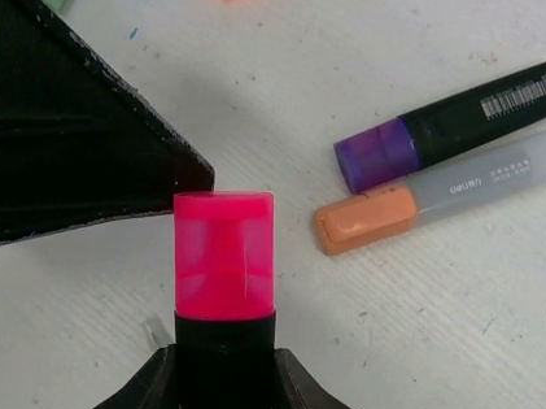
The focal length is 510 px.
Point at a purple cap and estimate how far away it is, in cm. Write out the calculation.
Position in the image: (379, 155)
Opposite edges: (341, 170), (413, 141)
Apparent span = sqrt((413 - 341)^2 + (170 - 141)^2) = 78 px
Real span ≈ 3.4 cm
Distance = focal length * real span / apparent span = 510 * 3.4 / 78 = 22.2 cm
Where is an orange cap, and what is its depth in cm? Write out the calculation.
Position in the image: (372, 216)
Opposite edges: (316, 234), (413, 202)
Apparent span = sqrt((413 - 316)^2 + (234 - 202)^2) = 102 px
Real span ≈ 4.6 cm
Distance = focal length * real span / apparent span = 510 * 4.6 / 102 = 23.0 cm
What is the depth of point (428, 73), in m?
0.246
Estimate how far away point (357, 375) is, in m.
0.248
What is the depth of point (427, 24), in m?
0.246
